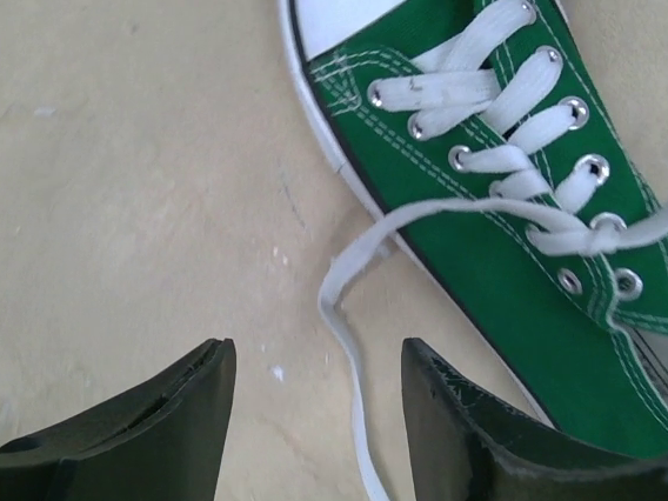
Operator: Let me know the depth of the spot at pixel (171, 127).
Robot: That's 21.3 cm.
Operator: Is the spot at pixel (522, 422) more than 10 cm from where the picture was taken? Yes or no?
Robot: no
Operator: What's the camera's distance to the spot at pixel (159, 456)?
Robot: Estimated at 8.3 cm.
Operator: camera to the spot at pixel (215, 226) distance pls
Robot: The spot at pixel (215, 226) sits about 21.6 cm away.
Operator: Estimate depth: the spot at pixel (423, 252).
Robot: The depth is 18.0 cm.
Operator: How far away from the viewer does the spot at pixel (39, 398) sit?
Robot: It's roughly 23.8 cm from the lens.
